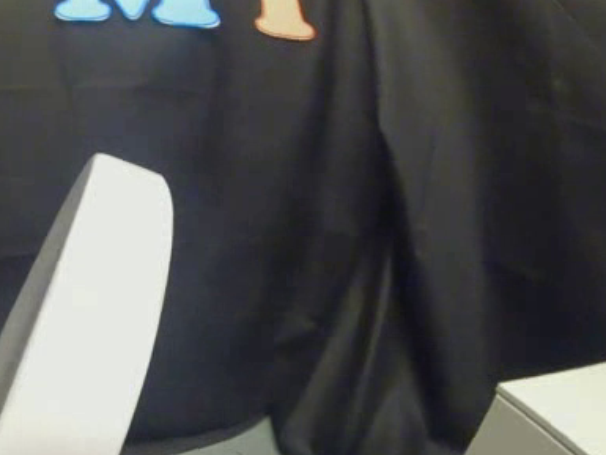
Input: What's the depth to point column 369, row 299? Measure in inches. Reply in plain English.
Output: Point column 369, row 299 lies at roughly 49.3 inches from the camera.
Input: Straight-line distance, point column 22, row 273 to point column 365, row 266? Measure in inches. Reply in plain English.
Output: Going straight from point column 22, row 273 to point column 365, row 266 covers 31.4 inches.
Input: Which is nearer to us in this shot, point column 22, row 273 or point column 43, row 432? Reply in plain English.
Output: Of point column 22, row 273 and point column 43, row 432, the shallower in depth is point column 43, row 432.
Input: What is the distance between the camera and point column 203, row 414? Measure in inches. Reply in plain English.
Output: Measured from the camera, point column 203, row 414 is 45.4 inches away.
Input: how far away is point column 66, row 65 from the camera in this shot
Measure in inches. Reply in plain English.
Output: The camera depth at point column 66, row 65 is 37.0 inches.
Input: I want to know how far point column 365, row 266 is from the camera. Measure in inches. Reply in plain English.
Output: The estimated depth of point column 365, row 266 from the camera is 50.4 inches.
Input: In this photo, does point column 347, row 27 lie less than 93 inches from the point the shot was taken from? Return a boolean.
Output: true
